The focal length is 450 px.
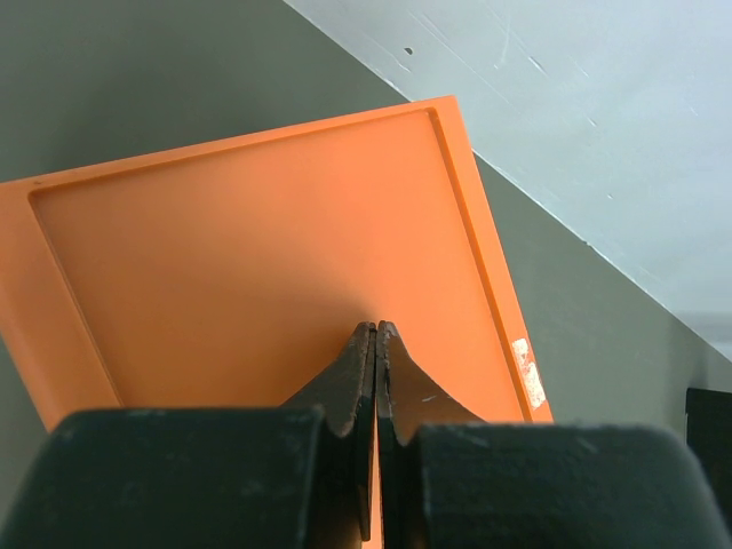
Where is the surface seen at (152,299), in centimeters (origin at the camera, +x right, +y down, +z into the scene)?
(-6.3, 0.7, 12.7)

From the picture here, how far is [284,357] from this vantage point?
0.144 m

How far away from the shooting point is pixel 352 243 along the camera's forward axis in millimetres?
155

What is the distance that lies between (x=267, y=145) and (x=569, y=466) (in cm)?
13.4

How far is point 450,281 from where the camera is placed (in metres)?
0.171

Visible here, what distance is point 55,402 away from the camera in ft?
0.380

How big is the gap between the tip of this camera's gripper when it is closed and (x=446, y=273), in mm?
40

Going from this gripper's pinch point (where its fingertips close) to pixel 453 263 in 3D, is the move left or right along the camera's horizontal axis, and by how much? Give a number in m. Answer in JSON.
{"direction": "right", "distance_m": 0.031}

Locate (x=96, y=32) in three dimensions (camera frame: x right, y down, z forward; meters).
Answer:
(-0.145, -0.128, 0.233)

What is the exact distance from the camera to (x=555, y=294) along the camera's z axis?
0.433 meters

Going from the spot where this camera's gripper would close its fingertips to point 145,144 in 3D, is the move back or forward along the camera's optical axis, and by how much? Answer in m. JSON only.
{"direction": "forward", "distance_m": 0.094}

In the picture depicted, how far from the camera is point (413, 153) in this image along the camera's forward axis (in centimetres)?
16.8

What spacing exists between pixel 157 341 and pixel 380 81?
10.58 inches

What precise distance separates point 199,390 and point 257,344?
2.1 cm

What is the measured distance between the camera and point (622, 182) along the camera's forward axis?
1.208ft

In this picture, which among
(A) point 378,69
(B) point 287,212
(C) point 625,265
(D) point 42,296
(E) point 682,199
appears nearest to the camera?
(D) point 42,296

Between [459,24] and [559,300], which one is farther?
[559,300]

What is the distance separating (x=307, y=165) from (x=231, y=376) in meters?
0.072

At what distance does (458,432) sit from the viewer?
0.111 feet

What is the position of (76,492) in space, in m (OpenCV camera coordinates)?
(-0.021, 0.015, 0.031)

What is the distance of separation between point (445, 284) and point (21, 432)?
0.209m

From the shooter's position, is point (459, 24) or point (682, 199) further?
point (682, 199)

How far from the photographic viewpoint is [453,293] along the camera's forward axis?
0.171 m

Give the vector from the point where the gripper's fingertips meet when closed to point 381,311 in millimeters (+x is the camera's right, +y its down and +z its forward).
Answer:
(2, -6, 9)

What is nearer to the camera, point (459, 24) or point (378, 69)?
point (459, 24)

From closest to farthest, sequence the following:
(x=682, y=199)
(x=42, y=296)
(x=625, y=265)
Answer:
(x=42, y=296) → (x=682, y=199) → (x=625, y=265)
